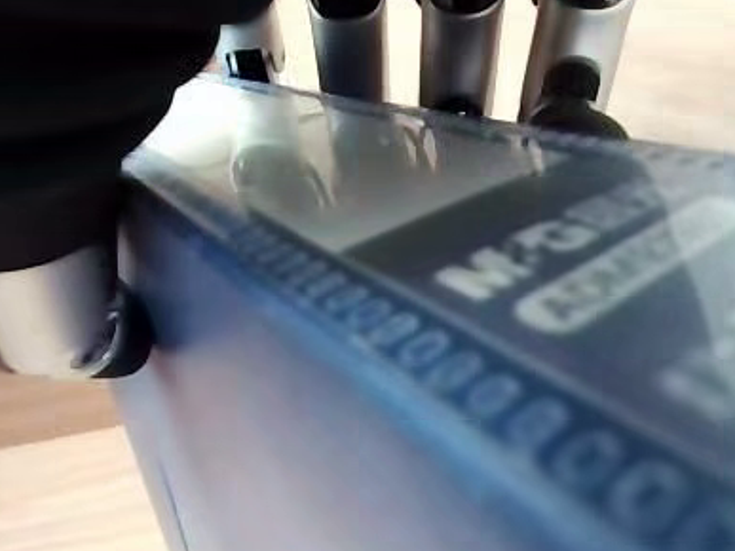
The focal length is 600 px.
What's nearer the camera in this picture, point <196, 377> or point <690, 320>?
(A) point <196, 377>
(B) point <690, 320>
B
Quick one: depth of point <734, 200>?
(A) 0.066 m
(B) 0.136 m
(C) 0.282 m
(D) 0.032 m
A
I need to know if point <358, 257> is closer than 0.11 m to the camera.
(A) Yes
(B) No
A
